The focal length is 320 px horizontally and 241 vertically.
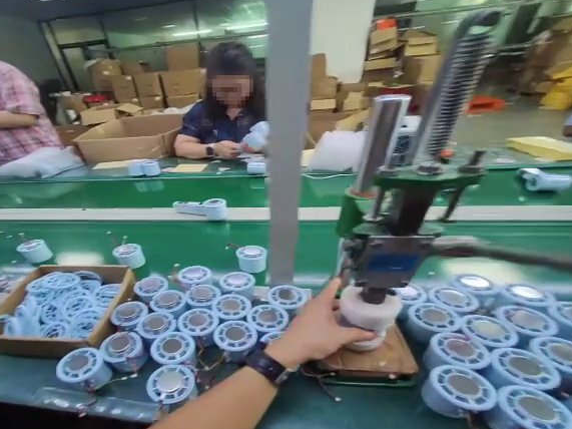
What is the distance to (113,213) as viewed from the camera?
0.858 metres

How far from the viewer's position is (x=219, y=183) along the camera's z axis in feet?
3.706

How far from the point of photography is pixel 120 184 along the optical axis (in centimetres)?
123.5

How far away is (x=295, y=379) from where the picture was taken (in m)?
0.411

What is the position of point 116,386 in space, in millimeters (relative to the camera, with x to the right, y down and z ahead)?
(-234, 318, 372)

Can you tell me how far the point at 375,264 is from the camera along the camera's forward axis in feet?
1.089

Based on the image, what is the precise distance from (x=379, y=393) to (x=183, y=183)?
99.3 centimetres

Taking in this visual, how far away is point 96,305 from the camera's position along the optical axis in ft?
1.495

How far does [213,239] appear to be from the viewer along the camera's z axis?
872 mm

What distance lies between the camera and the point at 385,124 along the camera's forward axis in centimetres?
34.5

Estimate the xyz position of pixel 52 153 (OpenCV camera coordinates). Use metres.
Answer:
(-1.041, -0.372, 1.252)

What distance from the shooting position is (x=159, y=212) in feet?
2.742

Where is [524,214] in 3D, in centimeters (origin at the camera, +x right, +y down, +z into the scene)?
(20.9, 0.3, 35.1)
